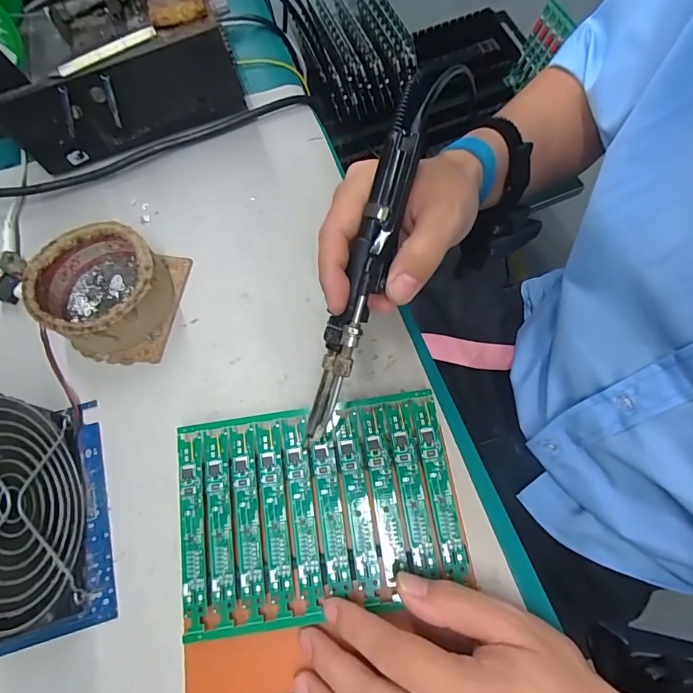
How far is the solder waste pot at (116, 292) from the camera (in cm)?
30.2
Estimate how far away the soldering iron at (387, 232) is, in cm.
23.7
